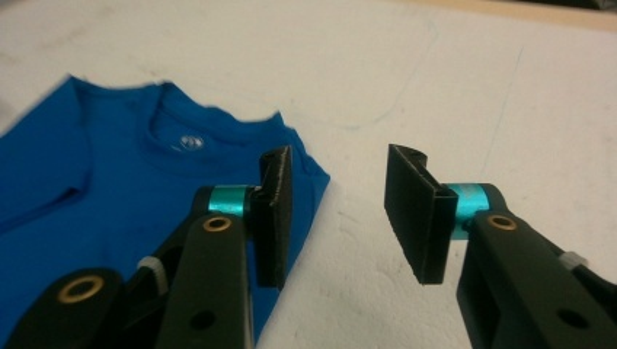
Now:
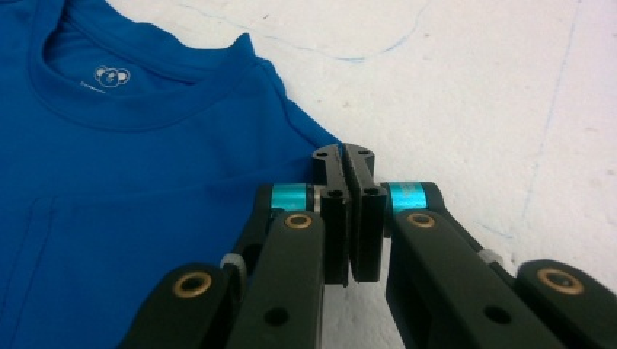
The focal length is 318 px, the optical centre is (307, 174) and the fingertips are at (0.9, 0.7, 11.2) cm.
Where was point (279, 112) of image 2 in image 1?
[301, 163]
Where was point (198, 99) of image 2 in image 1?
[248, 155]
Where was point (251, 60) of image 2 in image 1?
[281, 129]
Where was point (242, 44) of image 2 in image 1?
[275, 118]
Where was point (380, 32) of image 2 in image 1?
[371, 109]
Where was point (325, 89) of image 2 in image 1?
[332, 148]
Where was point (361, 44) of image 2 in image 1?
[357, 117]
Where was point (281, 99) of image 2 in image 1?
[300, 155]
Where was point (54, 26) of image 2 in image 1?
[153, 111]
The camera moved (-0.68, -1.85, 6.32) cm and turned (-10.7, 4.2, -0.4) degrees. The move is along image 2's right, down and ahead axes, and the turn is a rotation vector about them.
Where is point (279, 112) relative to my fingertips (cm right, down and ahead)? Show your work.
Same point in image 1: (301, 163)
Lens distortion: small
Corrected for the turn = (301, 163) rotated by (10.7, -4.2, 0.4) degrees = (277, 102)
Shift in y = 102 − 112 = -10 px
Pixels from centre = 102 − 174 = -72 px
Depth = (focal length × move down − pixels from centre × move ahead) ÷ shift = (318 × (-1.85) − (-72) × 6.32) ÷ (-10) = (-588.3 − (-455.04)) ÷ (-10) = -133.26 ÷ (-10) = 13.3 cm
Right of the camera = (x − centre x) × depth ÷ focal length = (279 − 307) × 13.3 ÷ 318 = -1.2 cm
Down from the camera = (y − centre y) × depth ÷ focal length = (112 − 174) × 13.3 ÷ 318 = -2.6 cm
From the fingertips = (right, down, depth) − fingertips = (-1.2, -2.6, 13.3) − (0.9, 0.7, 11.2) = (-2.1, -3.3, 2.1) cm
Would the fingertips close on that exact spot? no
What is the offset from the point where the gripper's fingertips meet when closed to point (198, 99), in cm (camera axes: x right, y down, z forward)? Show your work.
Same point in image 1: (248, 155)
Lens distortion: small
Corrected for the turn = (248, 155) rotated by (10.7, -4.2, 0.4) degrees = (222, 93)
Shift in x = 222 − 198 = 24 px
Pixels from centre = 222 − 307 = -85 px
Depth = (focal length × move right − pixels from centre × move ahead) ÷ shift = (318 × (-0.68) − (-85) × 6.32) ÷ 24 = (-216.24 − (-537.2)) ÷ 24 = 320.96 ÷ 24 = 13.4 cm
Right of the camera = (x − centre x) × depth ÷ focal length = (198 − 307) × 13.4 ÷ 318 = -4.6 cm
Down from the camera = (y − centre y) × depth ÷ focal length = (99 − 174) × 13.4 ÷ 318 = -3.2 cm
From the fingertips = (right, down, depth) − fingertips = (-4.6, -3.2, 13.4) − (0.9, 0.7, 11.2) = (-5.5, -3.9, 2.2) cm
Would the fingertips close on that exact spot? no
